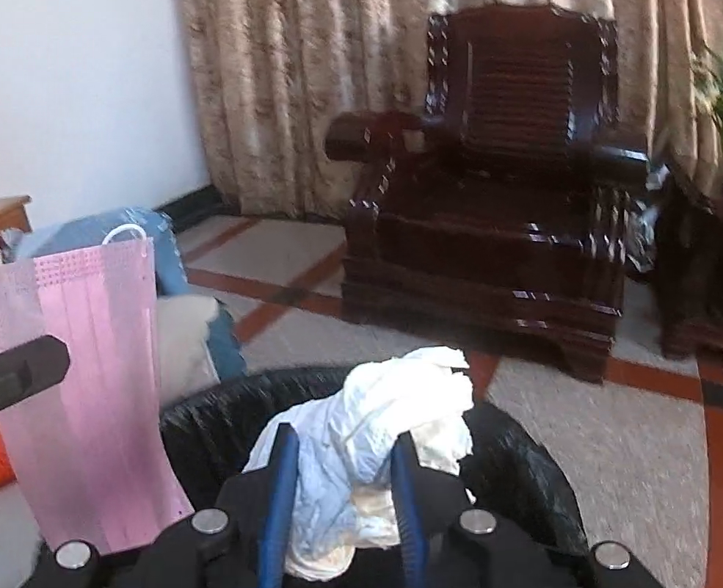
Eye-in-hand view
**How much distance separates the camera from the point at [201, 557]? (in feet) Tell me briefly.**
Its depth is about 0.2 ft.

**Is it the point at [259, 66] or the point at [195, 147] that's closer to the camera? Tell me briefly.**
It looks like the point at [259, 66] is nearer.

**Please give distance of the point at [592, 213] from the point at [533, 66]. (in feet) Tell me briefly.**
They're about 2.4 ft apart.

